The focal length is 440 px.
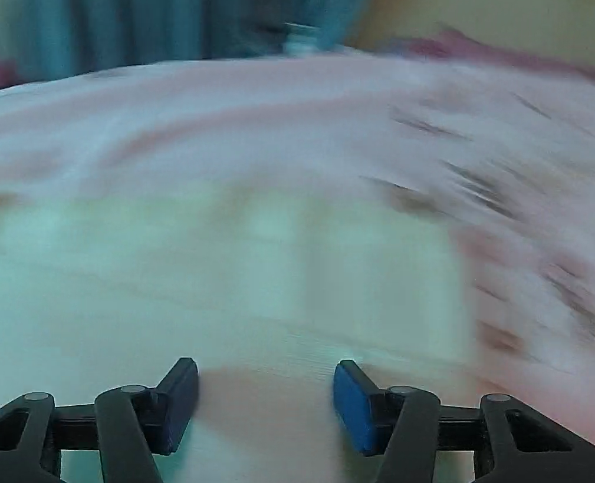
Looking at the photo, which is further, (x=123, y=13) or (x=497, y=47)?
(x=497, y=47)

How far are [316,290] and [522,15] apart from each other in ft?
5.44

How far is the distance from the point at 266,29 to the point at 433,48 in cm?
57.6

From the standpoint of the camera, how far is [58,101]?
1.151 ft

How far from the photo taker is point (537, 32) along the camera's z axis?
54.10 inches

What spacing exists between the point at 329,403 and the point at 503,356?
3.43 inches

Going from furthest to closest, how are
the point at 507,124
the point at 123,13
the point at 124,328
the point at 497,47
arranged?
the point at 497,47, the point at 123,13, the point at 507,124, the point at 124,328

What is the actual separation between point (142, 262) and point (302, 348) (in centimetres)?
9.0

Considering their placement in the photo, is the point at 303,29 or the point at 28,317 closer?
the point at 28,317

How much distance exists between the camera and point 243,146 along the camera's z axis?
298mm

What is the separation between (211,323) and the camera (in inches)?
7.18

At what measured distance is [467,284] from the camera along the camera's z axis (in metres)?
0.21

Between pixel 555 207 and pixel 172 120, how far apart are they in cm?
28.9

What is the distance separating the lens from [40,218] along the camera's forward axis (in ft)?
0.77

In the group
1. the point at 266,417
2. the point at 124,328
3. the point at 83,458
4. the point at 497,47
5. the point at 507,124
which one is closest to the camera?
the point at 83,458

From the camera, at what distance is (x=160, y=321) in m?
0.18

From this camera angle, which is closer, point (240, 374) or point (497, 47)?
point (240, 374)

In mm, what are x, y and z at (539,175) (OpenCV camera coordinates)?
(184, -52, 297)

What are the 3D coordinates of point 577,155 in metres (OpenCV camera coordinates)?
(0.246, -0.078, 0.325)

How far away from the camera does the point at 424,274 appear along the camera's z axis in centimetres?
21.4

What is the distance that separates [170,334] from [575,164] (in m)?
0.34

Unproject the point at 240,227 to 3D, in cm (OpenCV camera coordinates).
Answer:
(-3.0, -0.8, 23.2)

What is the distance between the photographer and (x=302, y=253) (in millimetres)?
218
